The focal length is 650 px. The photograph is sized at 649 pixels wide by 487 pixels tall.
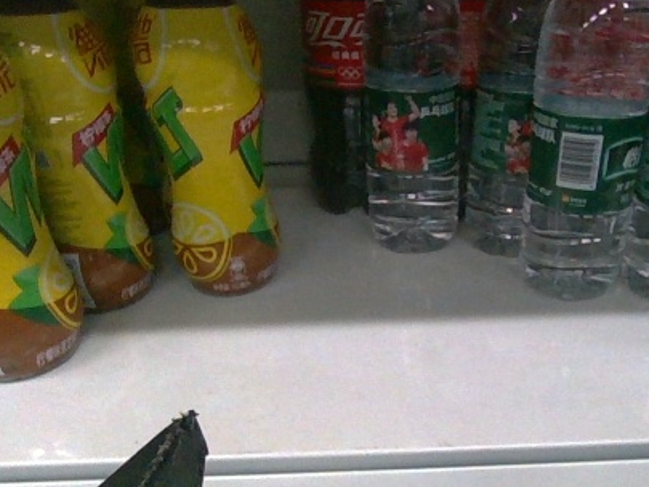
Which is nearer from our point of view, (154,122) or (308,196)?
(154,122)

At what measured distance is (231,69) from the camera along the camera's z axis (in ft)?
1.190

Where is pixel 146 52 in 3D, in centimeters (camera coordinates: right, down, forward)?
(-9.1, -9.9, 35.8)

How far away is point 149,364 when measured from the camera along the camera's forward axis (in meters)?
0.360

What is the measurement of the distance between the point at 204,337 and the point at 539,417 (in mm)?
195

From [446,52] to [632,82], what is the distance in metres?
0.118

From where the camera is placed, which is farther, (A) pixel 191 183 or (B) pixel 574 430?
(A) pixel 191 183

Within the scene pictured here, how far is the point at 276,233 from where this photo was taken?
0.422 meters

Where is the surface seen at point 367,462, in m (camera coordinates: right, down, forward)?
(0.020, 0.100, 0.287)

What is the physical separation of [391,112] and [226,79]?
0.360ft

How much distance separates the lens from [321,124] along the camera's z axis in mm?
496

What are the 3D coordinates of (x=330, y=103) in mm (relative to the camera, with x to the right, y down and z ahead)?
(6, -101, 480)

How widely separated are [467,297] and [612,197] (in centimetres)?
10.7

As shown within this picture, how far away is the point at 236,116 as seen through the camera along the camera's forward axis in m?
0.371

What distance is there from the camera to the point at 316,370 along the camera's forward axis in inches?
13.59

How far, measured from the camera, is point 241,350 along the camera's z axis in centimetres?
36.7

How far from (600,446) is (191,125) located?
268mm

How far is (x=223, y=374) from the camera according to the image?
0.349m

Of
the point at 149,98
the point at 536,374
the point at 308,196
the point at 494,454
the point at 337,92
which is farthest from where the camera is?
the point at 308,196

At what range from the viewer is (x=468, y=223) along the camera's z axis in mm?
464

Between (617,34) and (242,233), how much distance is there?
23.6cm

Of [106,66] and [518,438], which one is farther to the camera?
[106,66]

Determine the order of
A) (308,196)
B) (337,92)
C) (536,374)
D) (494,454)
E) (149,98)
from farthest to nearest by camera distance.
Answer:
(308,196) > (337,92) > (149,98) > (536,374) > (494,454)
